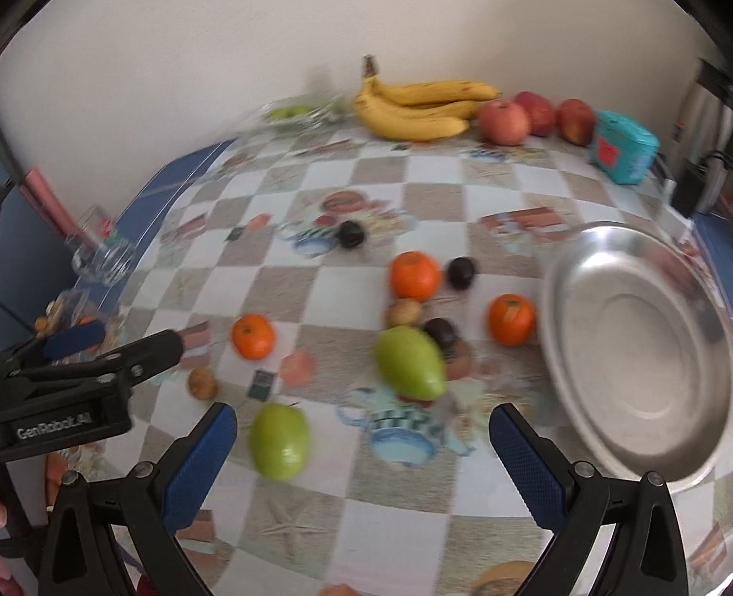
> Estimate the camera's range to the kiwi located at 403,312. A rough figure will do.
Around 206 millimetres
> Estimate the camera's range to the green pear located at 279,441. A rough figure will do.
Around 154 millimetres
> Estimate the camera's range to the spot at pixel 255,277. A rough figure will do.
Around 281 millimetres
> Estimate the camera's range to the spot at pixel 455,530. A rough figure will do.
Around 134 millimetres
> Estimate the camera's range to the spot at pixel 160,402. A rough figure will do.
Around 218 millimetres
